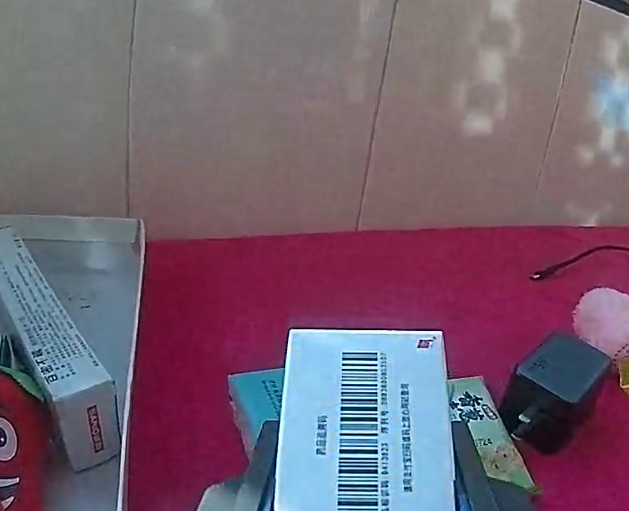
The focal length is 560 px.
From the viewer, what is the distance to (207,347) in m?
0.32

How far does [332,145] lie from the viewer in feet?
1.47

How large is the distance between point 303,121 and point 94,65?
0.17 m

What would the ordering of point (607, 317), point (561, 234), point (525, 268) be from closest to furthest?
point (607, 317) < point (525, 268) < point (561, 234)

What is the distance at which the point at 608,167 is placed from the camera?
1.845 feet

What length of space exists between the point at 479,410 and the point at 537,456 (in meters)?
0.04

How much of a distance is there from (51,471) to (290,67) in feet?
1.05

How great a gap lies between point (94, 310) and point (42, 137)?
140 mm

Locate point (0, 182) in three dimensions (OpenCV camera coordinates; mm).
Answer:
(-237, -58, 368)

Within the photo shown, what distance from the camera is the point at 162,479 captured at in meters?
0.23

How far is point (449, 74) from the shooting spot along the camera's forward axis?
45.1 centimetres

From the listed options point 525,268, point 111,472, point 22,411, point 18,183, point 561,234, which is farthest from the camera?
point 561,234

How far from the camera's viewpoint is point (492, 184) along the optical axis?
1.698 ft

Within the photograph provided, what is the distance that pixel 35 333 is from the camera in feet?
0.77

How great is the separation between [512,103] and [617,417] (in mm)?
309

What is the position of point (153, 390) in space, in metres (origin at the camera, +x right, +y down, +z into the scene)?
(-0.087, 0.071, 0.280)

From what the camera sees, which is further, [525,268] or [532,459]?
[525,268]

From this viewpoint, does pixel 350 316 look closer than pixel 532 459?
No

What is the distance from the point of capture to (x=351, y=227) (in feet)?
1.60

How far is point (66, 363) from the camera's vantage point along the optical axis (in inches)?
8.70

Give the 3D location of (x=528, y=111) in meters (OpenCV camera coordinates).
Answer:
(0.203, -0.142, 0.493)

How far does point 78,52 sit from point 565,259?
454 millimetres
